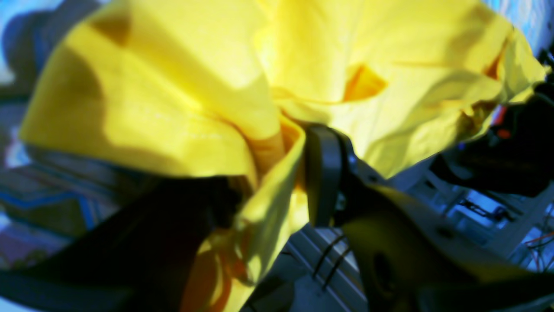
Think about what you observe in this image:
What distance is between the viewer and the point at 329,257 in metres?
0.223

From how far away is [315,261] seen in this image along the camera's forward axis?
0.778 feet

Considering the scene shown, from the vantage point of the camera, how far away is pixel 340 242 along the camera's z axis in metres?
0.223

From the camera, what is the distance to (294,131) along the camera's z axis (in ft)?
0.346
